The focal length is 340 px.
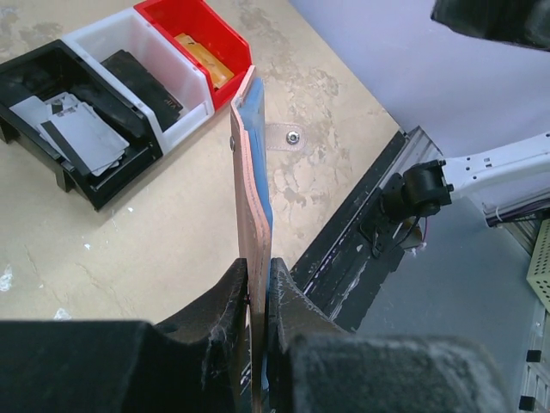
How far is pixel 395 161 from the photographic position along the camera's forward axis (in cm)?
76.9

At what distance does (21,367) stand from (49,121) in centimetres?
49.7

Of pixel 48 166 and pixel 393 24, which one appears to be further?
pixel 393 24

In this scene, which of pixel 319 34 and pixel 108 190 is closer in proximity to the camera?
pixel 108 190

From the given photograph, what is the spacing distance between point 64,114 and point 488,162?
0.63 meters

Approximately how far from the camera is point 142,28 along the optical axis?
1.589 feet

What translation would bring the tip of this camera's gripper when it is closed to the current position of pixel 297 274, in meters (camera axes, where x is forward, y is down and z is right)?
(0.401, 0.082, 0.038)

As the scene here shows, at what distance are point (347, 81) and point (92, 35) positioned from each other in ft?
1.80

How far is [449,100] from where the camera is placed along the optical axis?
76.9cm

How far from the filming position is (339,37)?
32.33 inches

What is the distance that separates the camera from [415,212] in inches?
23.87

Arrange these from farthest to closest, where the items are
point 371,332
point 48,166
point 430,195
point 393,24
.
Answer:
point 393,24
point 430,195
point 48,166
point 371,332

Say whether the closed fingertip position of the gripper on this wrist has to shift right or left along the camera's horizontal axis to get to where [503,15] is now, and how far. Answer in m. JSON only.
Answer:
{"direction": "right", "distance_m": 0.156}

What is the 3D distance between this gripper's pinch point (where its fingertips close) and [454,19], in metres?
0.18

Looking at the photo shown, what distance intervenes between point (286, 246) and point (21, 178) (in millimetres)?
375

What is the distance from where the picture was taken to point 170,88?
21.08 inches

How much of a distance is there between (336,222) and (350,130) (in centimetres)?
23.2

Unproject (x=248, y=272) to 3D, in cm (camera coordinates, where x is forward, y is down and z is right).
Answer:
(12.0, 2.3, -1.1)

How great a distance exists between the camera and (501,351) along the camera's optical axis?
27.87 inches

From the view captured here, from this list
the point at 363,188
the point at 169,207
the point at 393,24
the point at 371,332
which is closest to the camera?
the point at 371,332

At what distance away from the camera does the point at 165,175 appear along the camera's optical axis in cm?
49.7

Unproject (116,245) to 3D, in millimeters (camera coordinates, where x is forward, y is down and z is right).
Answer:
(432, 47, -212)

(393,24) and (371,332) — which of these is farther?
(393,24)

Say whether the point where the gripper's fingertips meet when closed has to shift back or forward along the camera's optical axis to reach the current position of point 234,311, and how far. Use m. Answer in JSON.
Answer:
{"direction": "back", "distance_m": 0.060}

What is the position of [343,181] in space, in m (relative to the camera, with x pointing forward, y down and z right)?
(0.671, -0.057, 0.128)

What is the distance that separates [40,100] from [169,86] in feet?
0.58

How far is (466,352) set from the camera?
3.3 centimetres
